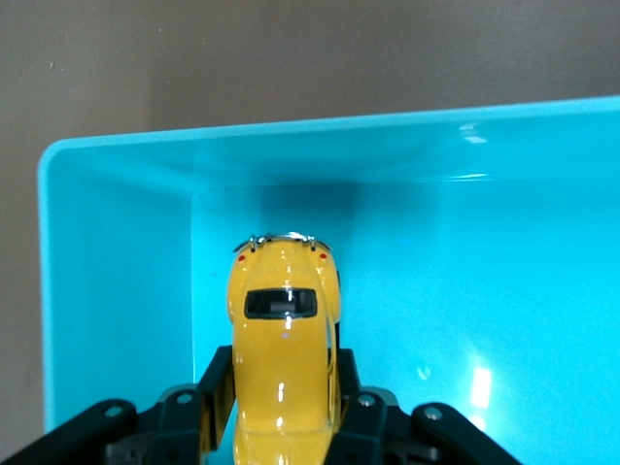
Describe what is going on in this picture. A black gripper has its jaws on either side of a yellow toy car, above or inside a bright blue plastic bin. The bin sits on a plain grey-brown surface, and light reflects off its glossy inside.
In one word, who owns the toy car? Unknown; the photo can't show who owns it.
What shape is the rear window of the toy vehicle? Roughly rectangular with rounded corners.
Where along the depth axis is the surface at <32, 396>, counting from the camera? Approx. 30.7 cm.
